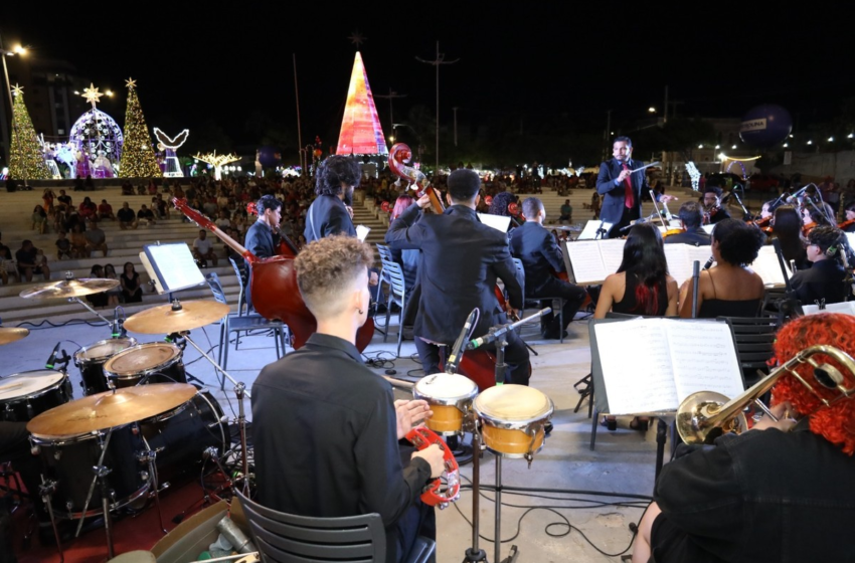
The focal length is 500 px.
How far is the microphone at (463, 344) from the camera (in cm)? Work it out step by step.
Edges: (476, 307), (448, 373)
Actual size across the view ≈ 36.6 cm
Size in the image = √((476 − 448)² + (373 − 307)²) = 72 px
Distance from the camera = focal length × actual size / size in the image = 500 × 36.6 / 72 = 254.2 cm
